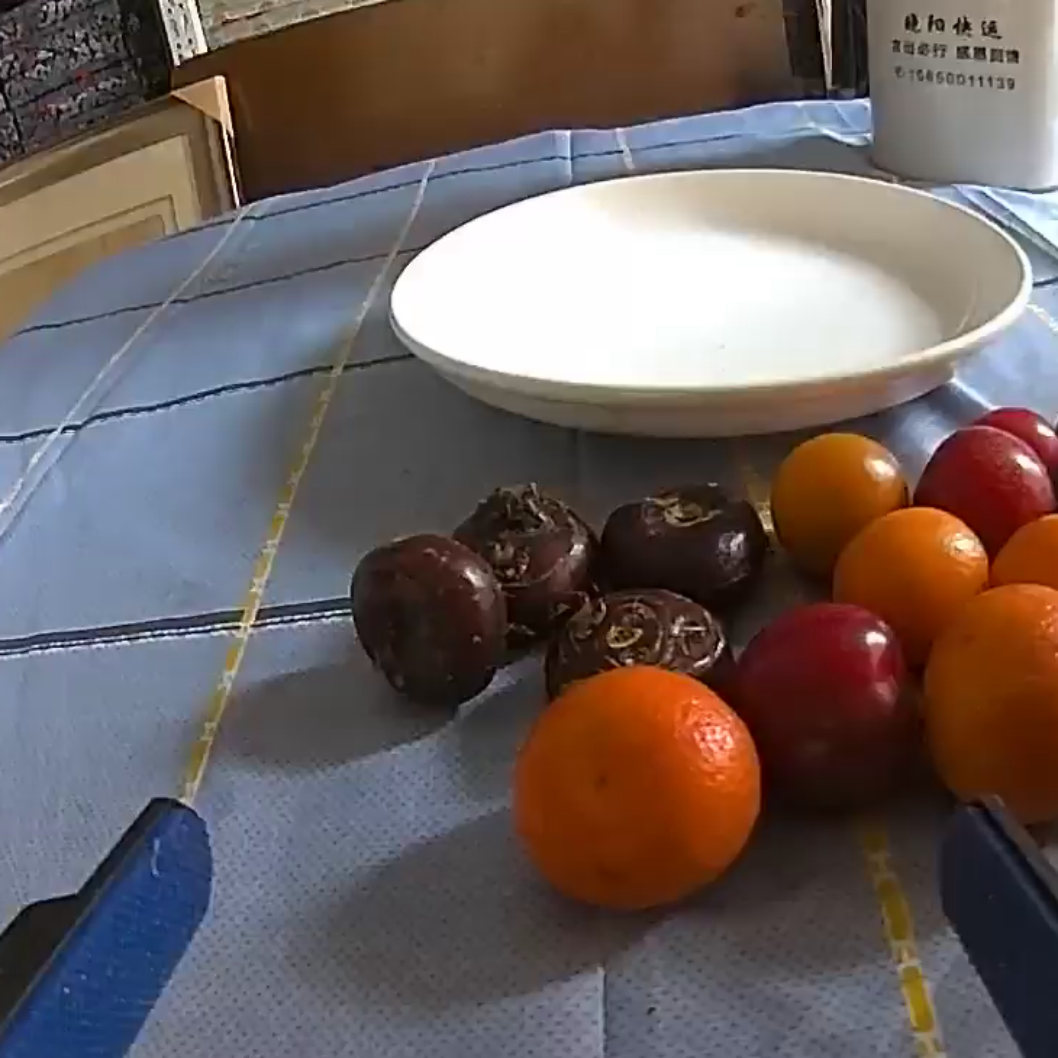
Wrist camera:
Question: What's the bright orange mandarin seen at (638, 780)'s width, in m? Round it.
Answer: 0.04 m.

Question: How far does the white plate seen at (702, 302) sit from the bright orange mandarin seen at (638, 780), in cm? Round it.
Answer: 27 cm.

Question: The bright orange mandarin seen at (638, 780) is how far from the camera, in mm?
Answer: 147 mm.

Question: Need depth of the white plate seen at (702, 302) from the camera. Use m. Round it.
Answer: 0.37 m.

